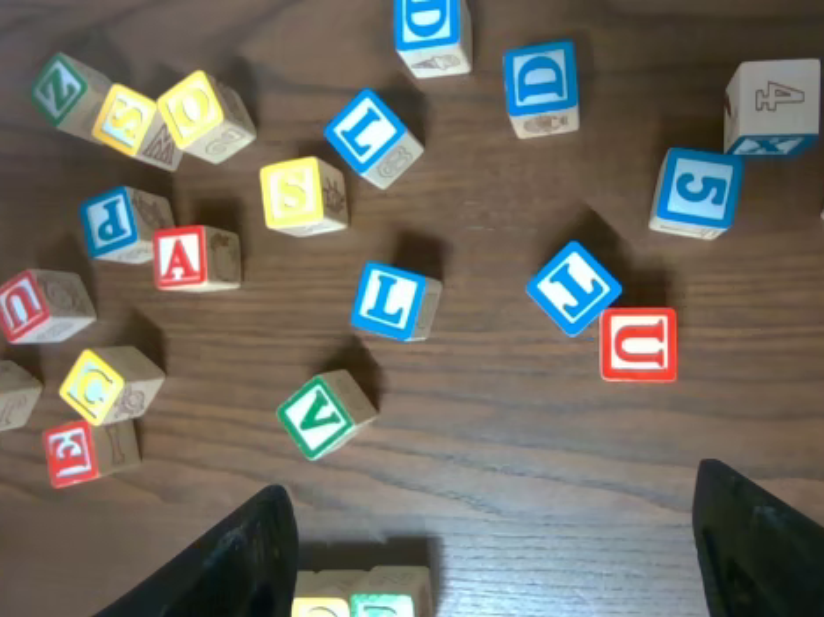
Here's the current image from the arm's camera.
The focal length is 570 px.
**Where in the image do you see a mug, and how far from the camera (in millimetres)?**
I can't see the mug here.

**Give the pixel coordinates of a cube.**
(192,255)

